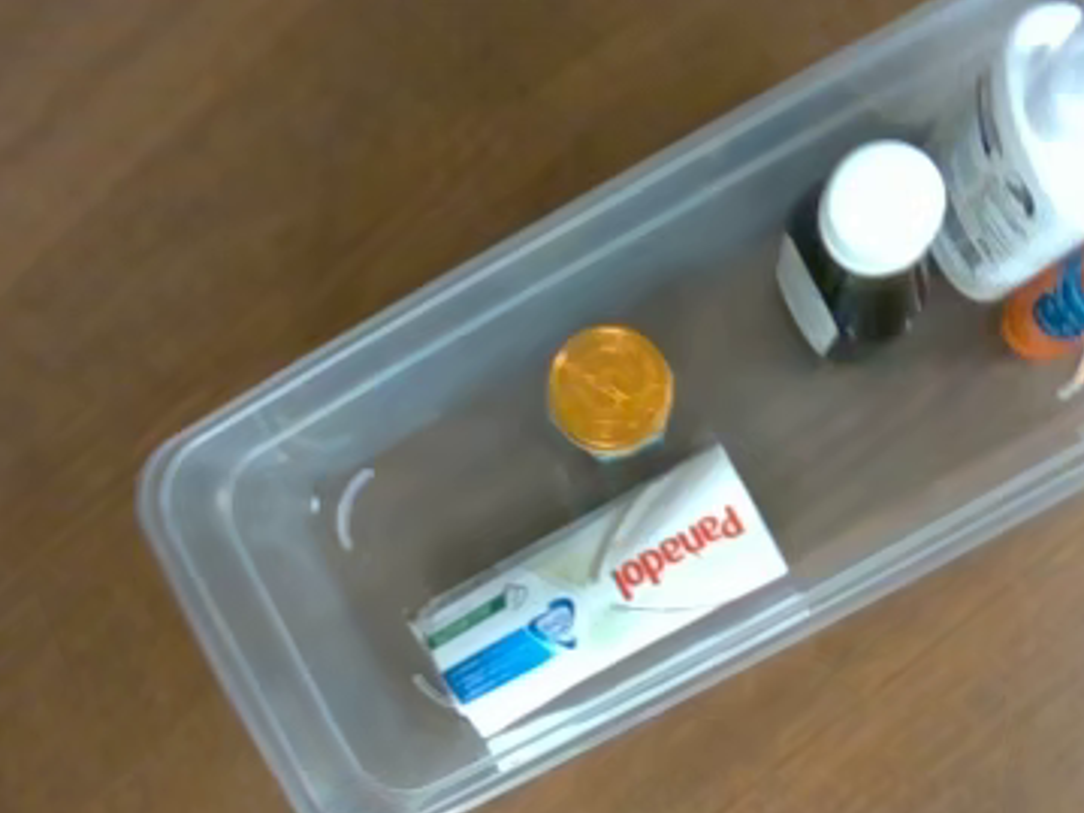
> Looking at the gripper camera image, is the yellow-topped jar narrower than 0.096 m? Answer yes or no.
yes
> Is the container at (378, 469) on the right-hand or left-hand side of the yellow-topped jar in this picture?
left
